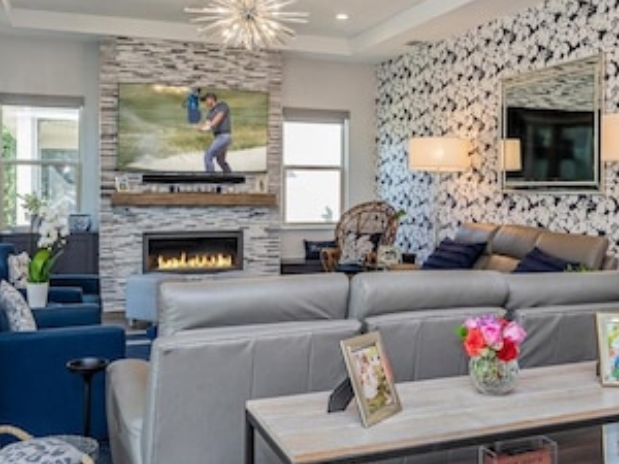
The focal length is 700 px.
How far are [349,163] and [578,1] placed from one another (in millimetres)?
3854

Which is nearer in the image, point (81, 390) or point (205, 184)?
point (81, 390)

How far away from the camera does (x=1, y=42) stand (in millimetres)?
7362

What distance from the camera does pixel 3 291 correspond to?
3840 mm

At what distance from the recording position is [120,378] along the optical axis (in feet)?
9.21

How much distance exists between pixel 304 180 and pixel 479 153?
8.42 ft

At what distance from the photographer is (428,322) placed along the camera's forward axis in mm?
2482

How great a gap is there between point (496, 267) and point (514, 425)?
3.97 metres

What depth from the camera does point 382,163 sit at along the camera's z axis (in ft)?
28.3

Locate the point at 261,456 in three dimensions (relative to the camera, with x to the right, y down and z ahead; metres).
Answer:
(-0.15, 0.72, 2.30)

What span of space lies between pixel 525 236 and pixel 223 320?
12.4 ft

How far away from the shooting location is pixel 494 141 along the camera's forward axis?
641 centimetres

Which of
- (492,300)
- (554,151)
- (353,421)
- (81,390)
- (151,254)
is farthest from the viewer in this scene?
(151,254)

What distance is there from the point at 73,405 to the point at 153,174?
171 inches

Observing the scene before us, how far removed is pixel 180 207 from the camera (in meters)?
7.62

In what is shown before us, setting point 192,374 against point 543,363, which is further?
point 543,363

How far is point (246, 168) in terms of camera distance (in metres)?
7.87

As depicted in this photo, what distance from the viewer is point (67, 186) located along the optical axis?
7.70 metres

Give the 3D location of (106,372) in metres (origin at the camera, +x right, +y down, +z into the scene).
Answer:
(-0.92, 0.63, 3.26)

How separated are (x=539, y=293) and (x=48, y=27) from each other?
5.90 meters

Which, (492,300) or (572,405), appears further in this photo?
(492,300)

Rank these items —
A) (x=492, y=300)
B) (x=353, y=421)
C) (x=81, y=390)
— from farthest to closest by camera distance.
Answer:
(x=81, y=390)
(x=492, y=300)
(x=353, y=421)

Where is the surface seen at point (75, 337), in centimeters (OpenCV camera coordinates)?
(-113, 50, 348)
